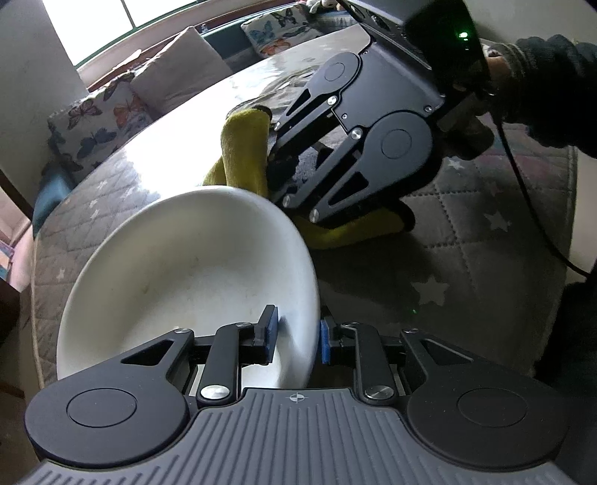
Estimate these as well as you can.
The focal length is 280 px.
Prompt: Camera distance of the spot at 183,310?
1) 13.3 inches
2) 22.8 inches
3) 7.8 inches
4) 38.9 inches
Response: 3) 7.8 inches

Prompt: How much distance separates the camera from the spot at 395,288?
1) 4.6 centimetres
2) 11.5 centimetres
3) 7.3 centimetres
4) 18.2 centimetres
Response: 4) 18.2 centimetres

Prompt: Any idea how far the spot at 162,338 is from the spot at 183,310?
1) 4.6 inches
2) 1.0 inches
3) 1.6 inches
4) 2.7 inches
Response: 1) 4.6 inches

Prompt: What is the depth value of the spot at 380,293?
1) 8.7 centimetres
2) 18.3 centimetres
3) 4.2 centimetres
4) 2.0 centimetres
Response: 2) 18.3 centimetres

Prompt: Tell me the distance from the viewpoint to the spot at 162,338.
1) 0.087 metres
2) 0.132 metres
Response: 1) 0.087 metres

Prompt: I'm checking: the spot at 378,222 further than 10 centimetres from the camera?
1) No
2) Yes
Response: 2) Yes

